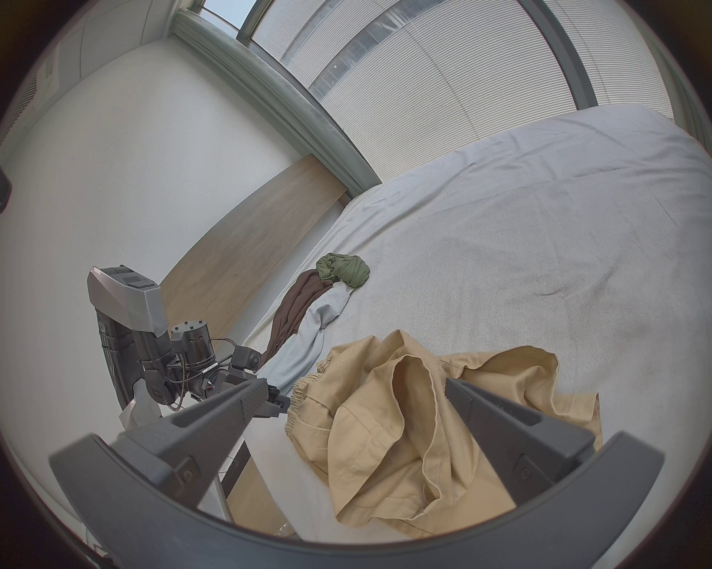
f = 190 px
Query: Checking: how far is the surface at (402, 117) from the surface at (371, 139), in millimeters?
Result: 259 millimeters
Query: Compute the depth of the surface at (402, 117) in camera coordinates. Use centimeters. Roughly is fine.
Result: Somewhere near 88 centimeters.
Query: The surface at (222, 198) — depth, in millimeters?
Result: About 882 millimeters from the camera.
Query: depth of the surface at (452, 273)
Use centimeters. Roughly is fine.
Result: That's 33 centimeters.
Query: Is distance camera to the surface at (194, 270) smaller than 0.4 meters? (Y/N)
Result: N
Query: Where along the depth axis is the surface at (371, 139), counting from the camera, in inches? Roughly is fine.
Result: 42 inches or so.
